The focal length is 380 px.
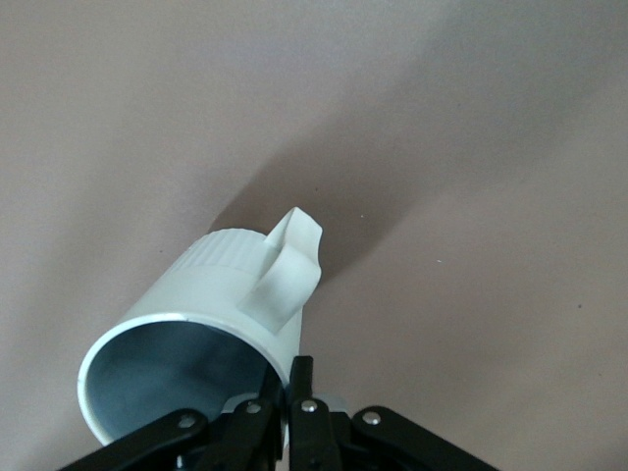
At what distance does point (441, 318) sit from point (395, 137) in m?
0.122

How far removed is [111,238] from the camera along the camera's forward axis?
0.236 metres

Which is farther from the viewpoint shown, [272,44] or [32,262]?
[32,262]

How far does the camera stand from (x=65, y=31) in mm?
199

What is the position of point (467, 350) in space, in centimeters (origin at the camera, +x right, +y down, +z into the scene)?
(10.4, 7.8, 25.9)

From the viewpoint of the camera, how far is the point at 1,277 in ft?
0.823

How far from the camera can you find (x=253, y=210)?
228 millimetres

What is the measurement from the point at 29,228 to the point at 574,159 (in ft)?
1.075

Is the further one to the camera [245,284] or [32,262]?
[32,262]

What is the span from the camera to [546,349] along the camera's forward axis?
0.838 feet

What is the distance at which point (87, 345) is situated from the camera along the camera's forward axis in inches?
10.55

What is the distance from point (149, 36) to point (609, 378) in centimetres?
36.1

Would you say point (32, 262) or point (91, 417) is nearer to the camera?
point (91, 417)

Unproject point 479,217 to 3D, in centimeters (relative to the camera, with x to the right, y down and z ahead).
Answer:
(9.7, -1.2, 22.5)

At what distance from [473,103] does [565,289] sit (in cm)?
13.4

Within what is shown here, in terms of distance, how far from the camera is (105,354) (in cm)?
14.0

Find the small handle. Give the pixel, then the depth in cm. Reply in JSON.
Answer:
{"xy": [287, 266], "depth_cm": 14.3}

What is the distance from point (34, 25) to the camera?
198 millimetres
